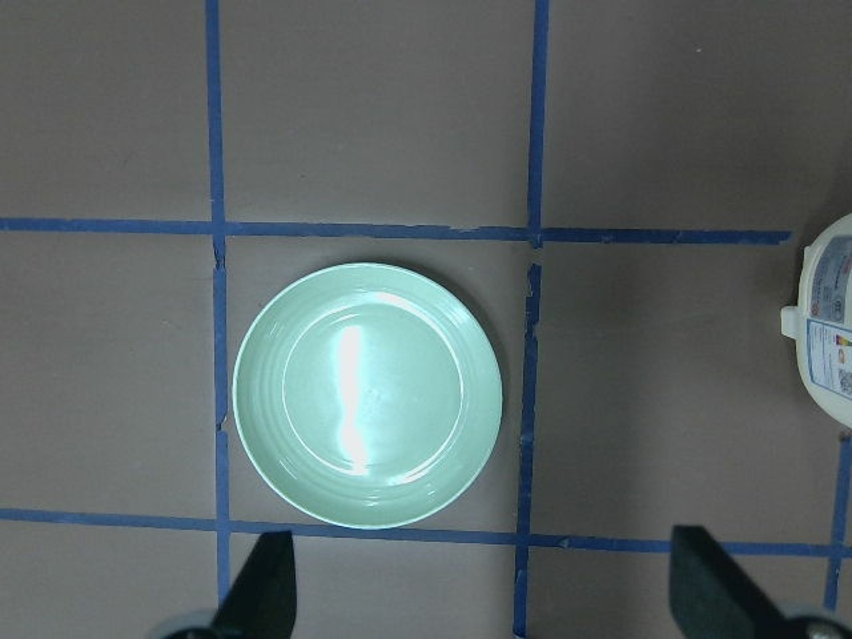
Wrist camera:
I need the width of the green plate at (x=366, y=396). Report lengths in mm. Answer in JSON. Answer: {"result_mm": 203}
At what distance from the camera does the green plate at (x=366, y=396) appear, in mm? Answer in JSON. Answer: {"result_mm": 477}
